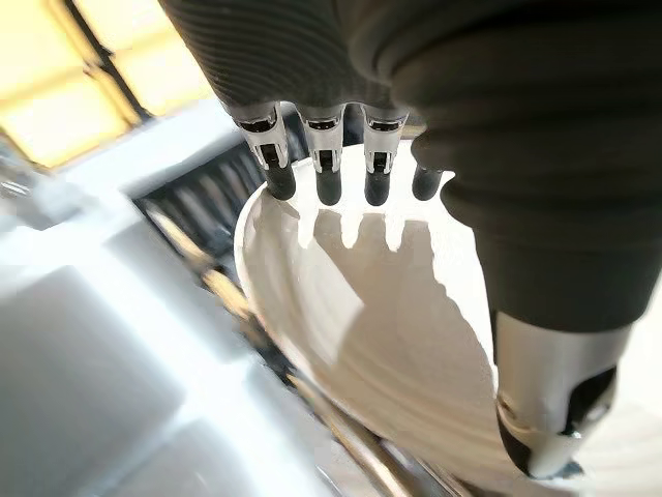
Prompt: Estimate the camera's range to the spot at pixel (441, 379).
Response: From the lens, the spot at pixel (441, 379) is about 124 millimeters away.

Prompt: What's the depth to the spot at pixel (626, 179)?
Response: The photo places the spot at pixel (626, 179) at a depth of 45 millimeters.

Prompt: Calculate the distance from the spot at pixel (358, 278) to the spot at pixel (300, 48).
Response: The actual distance between the spot at pixel (358, 278) and the spot at pixel (300, 48) is close to 113 millimeters.

Prompt: Compute the depth of the spot at pixel (300, 48) in camera coordinates.
Response: The z-distance from the camera to the spot at pixel (300, 48) is 70 millimeters.

Prompt: Judging by depth only, is the spot at pixel (190, 46) nearer to the viewer than the spot at pixel (395, 331)?
Response: Yes

Prompt: nearer the camera? the spot at pixel (358, 278) or the spot at pixel (459, 189)
Response: Measured from the camera, the closer of the spot at pixel (358, 278) and the spot at pixel (459, 189) is the spot at pixel (459, 189).

